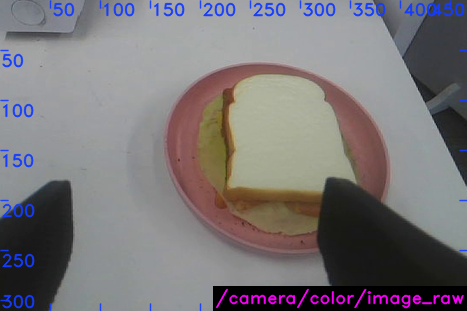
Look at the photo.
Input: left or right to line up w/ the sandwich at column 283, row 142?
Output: right
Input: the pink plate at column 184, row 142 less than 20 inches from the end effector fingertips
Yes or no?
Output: Yes.
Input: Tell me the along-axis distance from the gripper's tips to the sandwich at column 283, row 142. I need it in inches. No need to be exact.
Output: 9
